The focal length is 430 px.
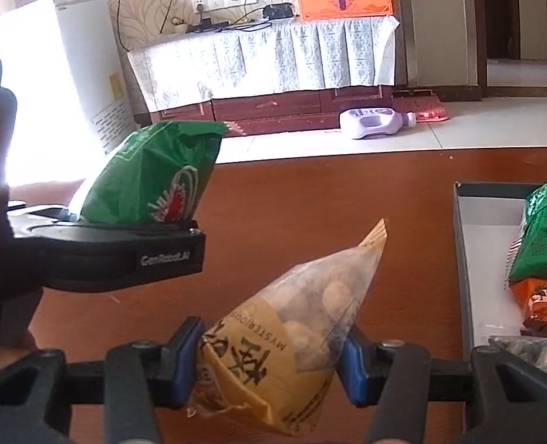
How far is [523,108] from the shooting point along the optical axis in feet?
6.424

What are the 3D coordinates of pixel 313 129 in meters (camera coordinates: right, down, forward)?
(0.186, -0.425, 1.982)

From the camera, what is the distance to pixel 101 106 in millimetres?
2013

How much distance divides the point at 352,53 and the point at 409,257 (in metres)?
1.605

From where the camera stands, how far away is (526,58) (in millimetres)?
3028

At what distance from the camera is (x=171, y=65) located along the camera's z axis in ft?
6.185

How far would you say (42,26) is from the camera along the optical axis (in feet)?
5.293

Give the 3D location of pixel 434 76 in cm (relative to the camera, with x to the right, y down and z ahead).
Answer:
(85.9, -77.4, 213.2)

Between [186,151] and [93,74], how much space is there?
200.4cm

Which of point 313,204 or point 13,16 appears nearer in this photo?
point 313,204

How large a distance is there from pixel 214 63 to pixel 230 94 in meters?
0.166

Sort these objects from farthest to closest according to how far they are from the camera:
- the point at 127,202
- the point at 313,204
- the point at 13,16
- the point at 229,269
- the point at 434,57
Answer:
1. the point at 434,57
2. the point at 13,16
3. the point at 313,204
4. the point at 229,269
5. the point at 127,202

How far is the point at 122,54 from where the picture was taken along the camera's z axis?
2.236 meters

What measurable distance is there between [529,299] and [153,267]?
8.84 inches

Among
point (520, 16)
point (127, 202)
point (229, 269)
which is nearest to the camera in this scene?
point (127, 202)

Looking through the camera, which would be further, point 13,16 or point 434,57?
point 434,57

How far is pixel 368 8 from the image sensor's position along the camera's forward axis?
5.435 feet

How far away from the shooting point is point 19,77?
1753 mm

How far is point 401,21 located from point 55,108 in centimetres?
176.3

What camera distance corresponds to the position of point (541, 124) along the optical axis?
1752 mm

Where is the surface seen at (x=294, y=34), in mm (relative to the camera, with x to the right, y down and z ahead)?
(94, -794, 1735)

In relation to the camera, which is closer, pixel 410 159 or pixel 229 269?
pixel 229 269

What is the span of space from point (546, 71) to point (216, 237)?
3225 mm
